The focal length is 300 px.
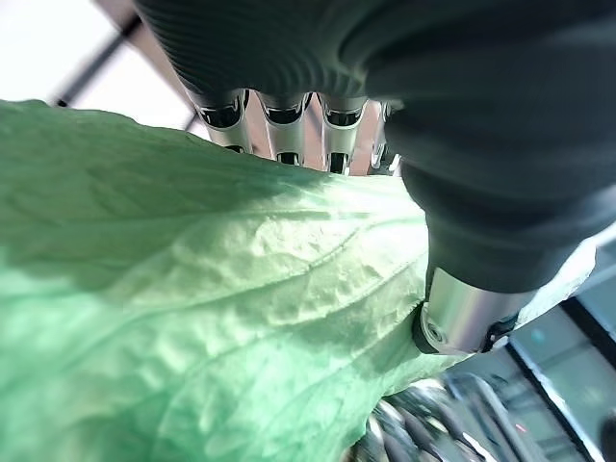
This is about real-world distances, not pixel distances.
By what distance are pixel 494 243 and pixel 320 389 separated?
0.06 m

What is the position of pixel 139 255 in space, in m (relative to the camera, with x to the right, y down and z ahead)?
(-0.045, 0.002, 0.077)

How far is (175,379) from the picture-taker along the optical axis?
0.231ft

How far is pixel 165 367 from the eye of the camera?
7.1 centimetres

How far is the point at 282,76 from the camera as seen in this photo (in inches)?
3.10

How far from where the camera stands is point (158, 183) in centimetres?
8.8

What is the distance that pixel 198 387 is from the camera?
7.1 centimetres

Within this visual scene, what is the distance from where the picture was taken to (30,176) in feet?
0.25

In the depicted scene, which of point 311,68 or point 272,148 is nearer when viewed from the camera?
point 311,68

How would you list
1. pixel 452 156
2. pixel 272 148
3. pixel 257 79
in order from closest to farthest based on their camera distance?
pixel 452 156, pixel 257 79, pixel 272 148

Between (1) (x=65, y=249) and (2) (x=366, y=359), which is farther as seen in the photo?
(2) (x=366, y=359)

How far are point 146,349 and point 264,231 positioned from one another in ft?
0.15

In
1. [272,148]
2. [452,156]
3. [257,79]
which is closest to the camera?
[452,156]

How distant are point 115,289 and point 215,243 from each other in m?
0.03

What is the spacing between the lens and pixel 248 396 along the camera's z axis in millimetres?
76

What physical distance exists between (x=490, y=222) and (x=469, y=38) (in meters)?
0.04

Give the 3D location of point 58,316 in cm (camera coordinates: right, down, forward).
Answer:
(-5.5, 1.5, 6.5)

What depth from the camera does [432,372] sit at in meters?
0.14

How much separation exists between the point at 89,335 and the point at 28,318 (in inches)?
0.46

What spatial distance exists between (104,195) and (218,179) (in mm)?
32

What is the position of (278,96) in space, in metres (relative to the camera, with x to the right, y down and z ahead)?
(-0.014, -0.058, 0.115)

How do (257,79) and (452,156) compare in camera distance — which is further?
(257,79)

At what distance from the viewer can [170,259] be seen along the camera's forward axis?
0.08 meters
